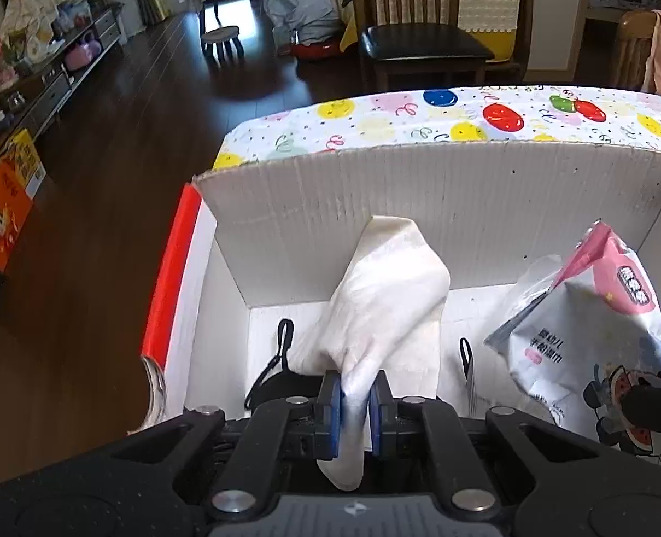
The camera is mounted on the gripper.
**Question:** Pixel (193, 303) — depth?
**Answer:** 16 cm

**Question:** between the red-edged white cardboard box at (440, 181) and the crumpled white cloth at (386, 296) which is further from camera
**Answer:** the red-edged white cardboard box

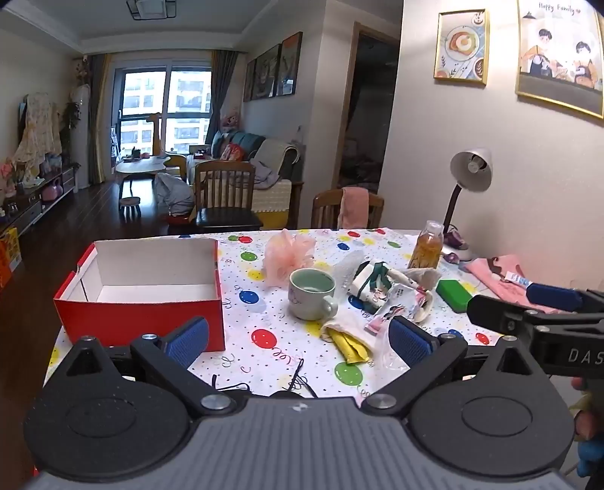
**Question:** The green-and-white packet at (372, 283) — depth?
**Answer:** 62 cm

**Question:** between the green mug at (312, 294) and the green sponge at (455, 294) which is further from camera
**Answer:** the green sponge

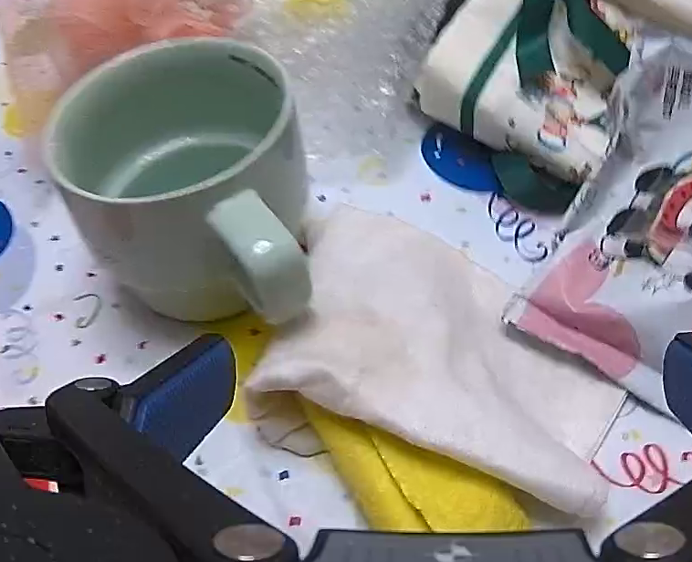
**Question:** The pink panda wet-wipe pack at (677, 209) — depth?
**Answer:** 22 cm

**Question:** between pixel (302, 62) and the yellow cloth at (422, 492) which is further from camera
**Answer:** pixel (302, 62)

